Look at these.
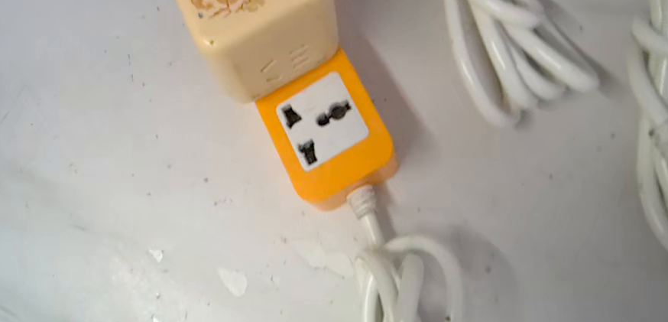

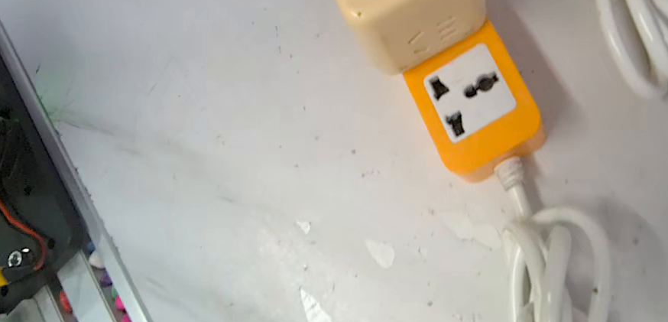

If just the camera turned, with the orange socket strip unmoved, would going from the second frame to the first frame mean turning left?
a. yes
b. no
b.
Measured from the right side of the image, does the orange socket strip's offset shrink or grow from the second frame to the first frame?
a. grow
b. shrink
a.
